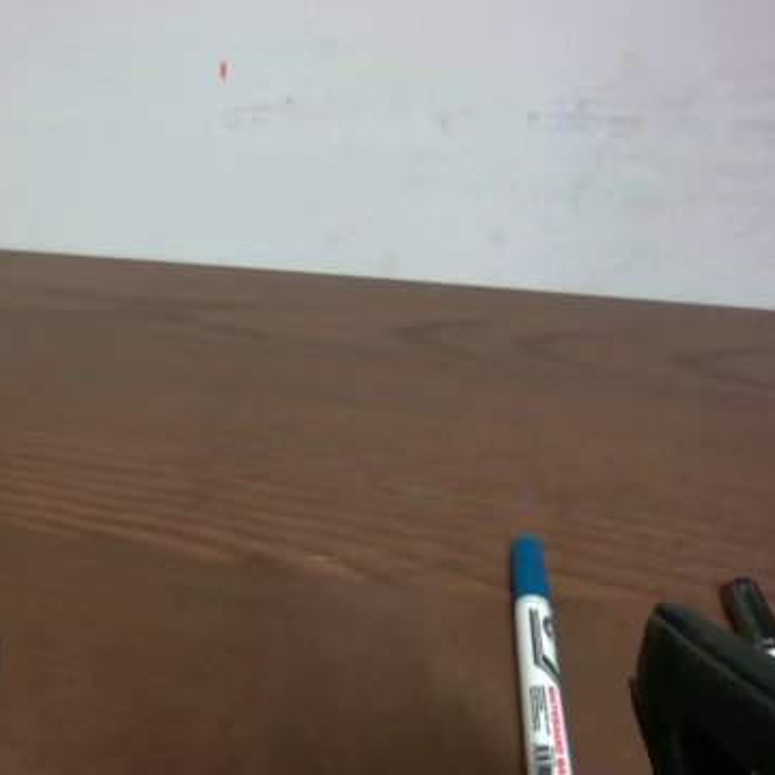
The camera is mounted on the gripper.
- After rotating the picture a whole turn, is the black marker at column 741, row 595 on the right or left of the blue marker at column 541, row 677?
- right
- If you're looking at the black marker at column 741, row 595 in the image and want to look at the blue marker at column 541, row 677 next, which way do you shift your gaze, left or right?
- left
